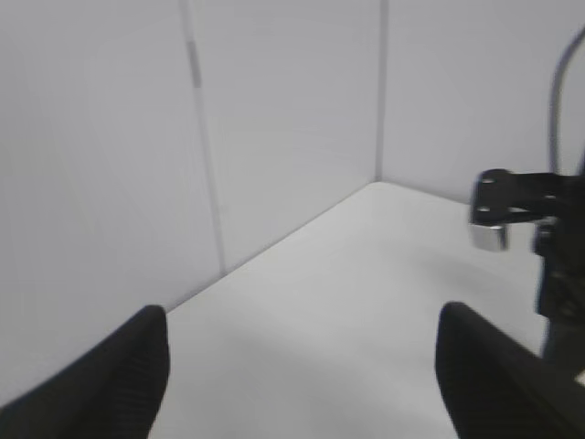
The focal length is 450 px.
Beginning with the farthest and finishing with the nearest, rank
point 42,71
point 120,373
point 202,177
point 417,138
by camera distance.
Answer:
point 417,138 → point 202,177 → point 42,71 → point 120,373

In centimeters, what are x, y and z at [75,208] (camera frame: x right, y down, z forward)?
(-18.9, 0.4, 39.4)

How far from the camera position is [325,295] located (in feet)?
1.721

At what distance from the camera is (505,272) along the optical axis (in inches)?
22.15

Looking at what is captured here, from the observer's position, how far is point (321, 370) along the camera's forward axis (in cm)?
43.0

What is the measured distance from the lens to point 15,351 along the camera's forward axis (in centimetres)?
38.6

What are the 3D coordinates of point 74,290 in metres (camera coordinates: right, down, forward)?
(-0.199, 0.078, 0.414)

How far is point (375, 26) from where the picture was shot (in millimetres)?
675

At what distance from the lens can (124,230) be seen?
1.434ft

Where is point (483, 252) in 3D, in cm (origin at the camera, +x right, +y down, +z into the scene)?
(25.2, 6.4, 59.9)

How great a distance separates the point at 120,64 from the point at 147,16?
50 millimetres

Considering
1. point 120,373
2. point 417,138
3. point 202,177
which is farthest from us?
point 417,138

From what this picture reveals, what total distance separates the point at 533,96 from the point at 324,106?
28.3 centimetres

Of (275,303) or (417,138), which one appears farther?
(417,138)

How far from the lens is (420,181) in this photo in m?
0.768

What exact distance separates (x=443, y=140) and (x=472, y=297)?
0.291 m

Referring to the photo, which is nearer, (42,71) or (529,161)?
(42,71)

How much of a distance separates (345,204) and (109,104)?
0.418 meters

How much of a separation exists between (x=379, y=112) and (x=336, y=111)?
0.128 meters

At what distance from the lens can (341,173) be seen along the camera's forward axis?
2.318 ft

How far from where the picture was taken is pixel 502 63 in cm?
62.2

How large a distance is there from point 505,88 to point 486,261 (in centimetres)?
24.5
